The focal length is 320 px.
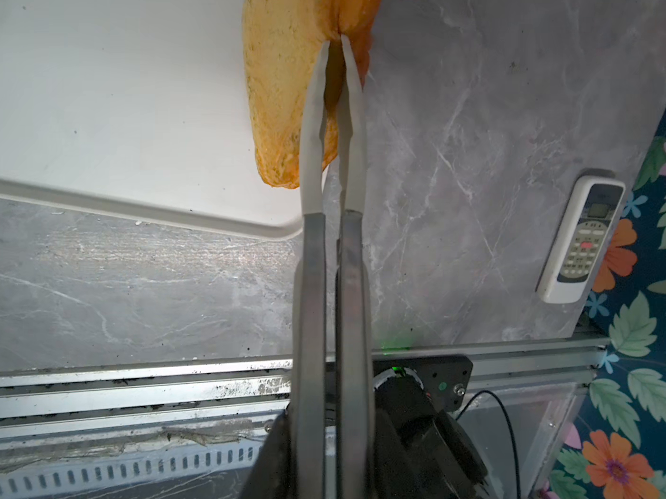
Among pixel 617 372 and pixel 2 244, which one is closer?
pixel 2 244

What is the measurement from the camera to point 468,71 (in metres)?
0.27

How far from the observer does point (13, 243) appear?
0.22 meters

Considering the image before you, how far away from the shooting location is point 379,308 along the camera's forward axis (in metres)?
0.33

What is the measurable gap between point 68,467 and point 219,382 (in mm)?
152

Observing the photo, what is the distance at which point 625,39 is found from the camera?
29.2cm

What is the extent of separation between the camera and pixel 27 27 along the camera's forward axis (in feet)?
0.60

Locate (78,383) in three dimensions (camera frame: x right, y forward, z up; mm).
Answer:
(-221, 275, -109)

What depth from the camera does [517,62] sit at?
0.897ft

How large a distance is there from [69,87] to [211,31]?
0.315 ft

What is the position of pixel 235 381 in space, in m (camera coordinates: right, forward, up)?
(-0.094, 0.310, -0.120)

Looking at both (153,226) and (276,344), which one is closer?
(153,226)

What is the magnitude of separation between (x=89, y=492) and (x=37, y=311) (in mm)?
183

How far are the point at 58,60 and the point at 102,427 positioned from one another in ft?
0.92

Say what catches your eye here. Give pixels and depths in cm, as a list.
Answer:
- white remote control (581, 238): 34.1 cm
- flat white tray (49, 96): 19.8 cm

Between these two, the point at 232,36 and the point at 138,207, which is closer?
the point at 232,36

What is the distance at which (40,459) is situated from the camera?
0.28 metres

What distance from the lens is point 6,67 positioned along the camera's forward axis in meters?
0.19
